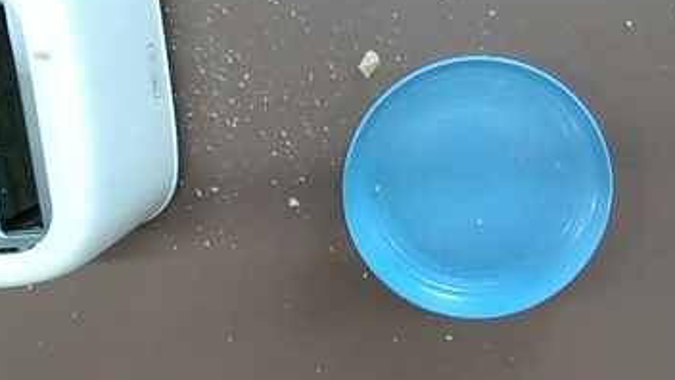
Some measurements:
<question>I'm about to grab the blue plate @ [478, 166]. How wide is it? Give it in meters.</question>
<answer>0.197m</answer>
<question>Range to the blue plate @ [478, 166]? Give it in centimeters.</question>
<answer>55.9cm</answer>
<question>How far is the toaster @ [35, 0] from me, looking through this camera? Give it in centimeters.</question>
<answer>39.1cm</answer>
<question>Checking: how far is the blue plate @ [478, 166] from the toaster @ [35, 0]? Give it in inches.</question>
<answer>12.5in</answer>
